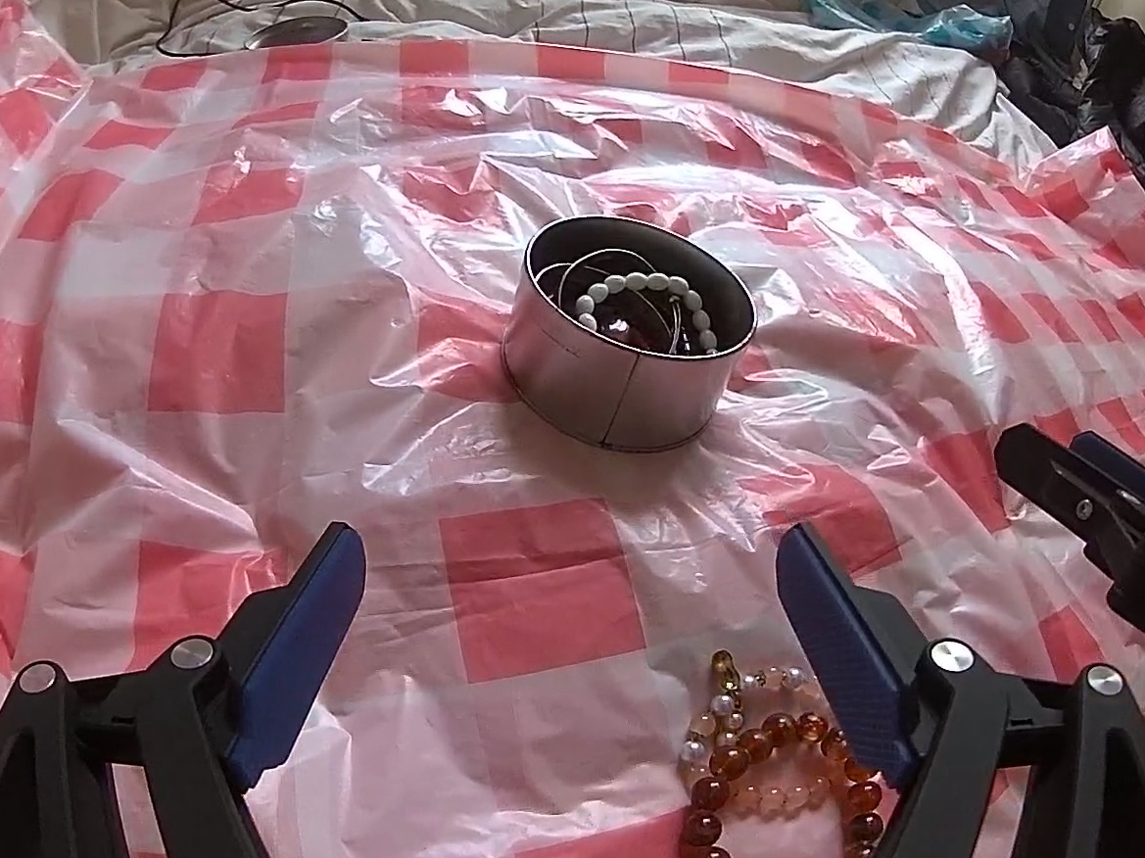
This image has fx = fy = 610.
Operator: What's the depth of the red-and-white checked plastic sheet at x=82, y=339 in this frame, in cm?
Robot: Estimated at 18.8 cm.
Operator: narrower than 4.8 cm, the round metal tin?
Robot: nope
